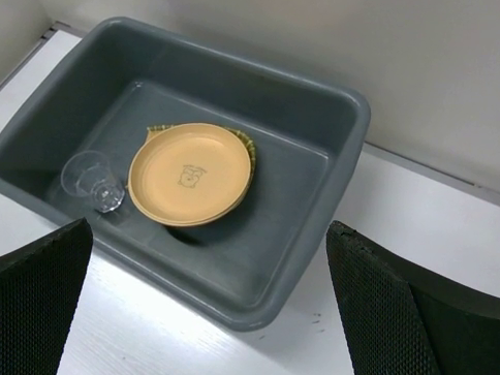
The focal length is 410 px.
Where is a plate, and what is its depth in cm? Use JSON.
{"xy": [190, 174], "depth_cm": 67.9}
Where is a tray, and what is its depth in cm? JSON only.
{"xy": [133, 77], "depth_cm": 81.9}
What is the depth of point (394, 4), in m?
0.478
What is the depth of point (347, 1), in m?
0.509
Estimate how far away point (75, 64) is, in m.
0.702
